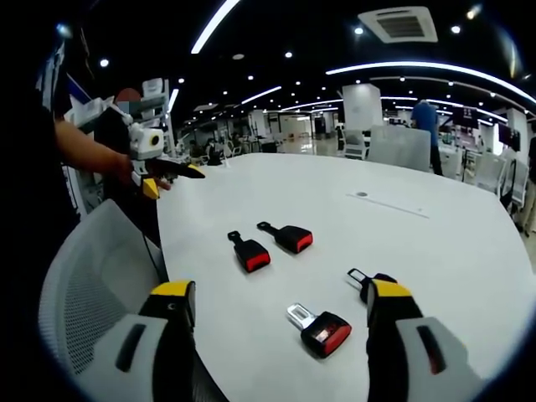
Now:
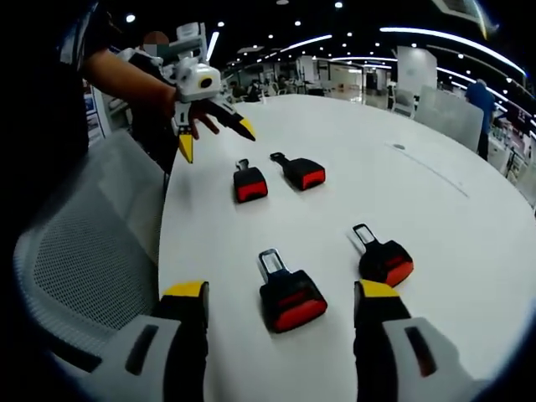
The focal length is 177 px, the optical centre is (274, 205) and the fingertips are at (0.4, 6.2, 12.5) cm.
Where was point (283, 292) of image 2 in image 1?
[318, 329]
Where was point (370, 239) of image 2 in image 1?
[362, 278]
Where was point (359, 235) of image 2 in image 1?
[354, 277]
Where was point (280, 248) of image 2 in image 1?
[300, 301]
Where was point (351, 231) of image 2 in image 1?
[346, 276]
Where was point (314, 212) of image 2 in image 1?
[312, 268]
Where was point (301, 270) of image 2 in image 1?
[325, 312]
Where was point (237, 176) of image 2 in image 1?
[239, 250]
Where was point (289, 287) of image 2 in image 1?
[322, 324]
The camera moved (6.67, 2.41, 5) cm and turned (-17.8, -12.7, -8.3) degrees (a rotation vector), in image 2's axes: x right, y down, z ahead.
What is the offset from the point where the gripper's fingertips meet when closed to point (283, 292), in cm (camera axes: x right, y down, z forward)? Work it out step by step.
In image 1: (318, 329)
Lens distortion: too large to triangulate
Estimated depth ≈ 13.4 cm
Right of the camera ≈ 0.8 cm
Down from the camera ≈ 7.3 cm
Offset = (right, down, depth) - fingertips = (0.8, 7.3, 13.4) - (0.4, 6.2, 12.5) = (0.4, 1.1, 0.9) cm
Would closing now pinch that exact spot? maybe
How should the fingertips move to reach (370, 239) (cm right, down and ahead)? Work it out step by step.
In image 1: (362, 278)
Lens distortion: too large to triangulate
Estimated depth ≈ 17.7 cm
Right of the camera ≈ 10.9 cm
Down from the camera ≈ 4.0 cm
Offset = (right, down, depth) - fingertips = (10.9, 4.0, 17.7) - (0.4, 6.2, 12.5) = (10.5, -2.2, 5.2) cm
Would closing now pinch that exact spot? no
